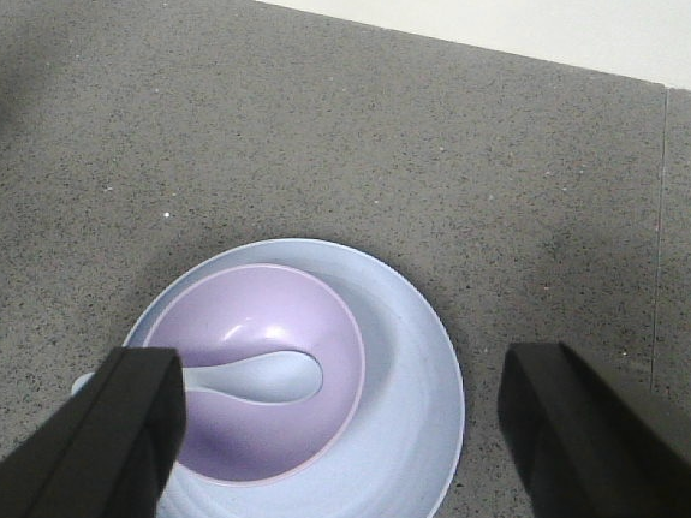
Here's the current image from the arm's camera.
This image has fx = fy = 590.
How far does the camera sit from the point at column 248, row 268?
Looks like 0.39 m.

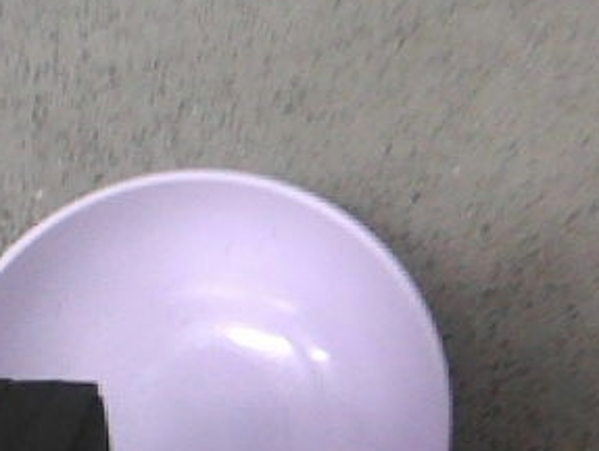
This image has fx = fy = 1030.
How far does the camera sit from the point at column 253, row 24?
Looks like 0.38 m.

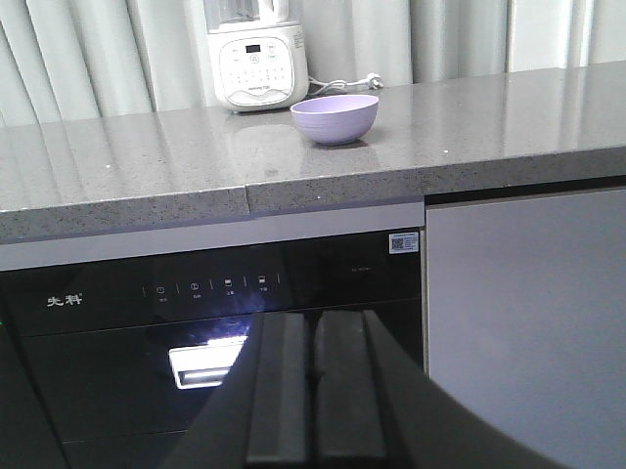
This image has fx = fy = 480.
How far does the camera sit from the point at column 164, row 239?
Looks like 0.65 m.

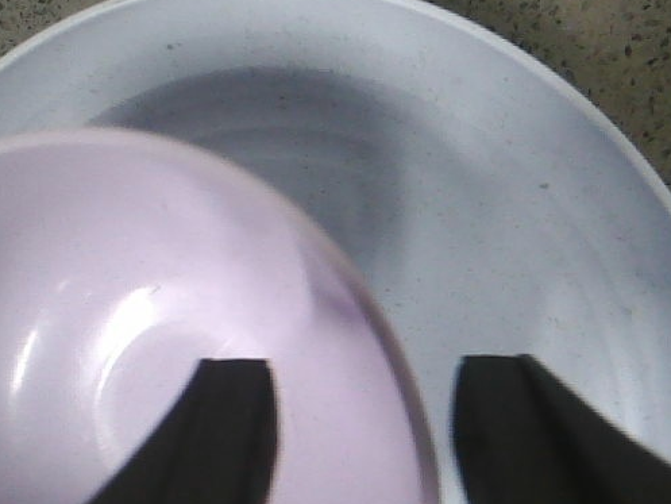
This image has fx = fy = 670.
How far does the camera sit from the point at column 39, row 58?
Looks like 0.17 m.

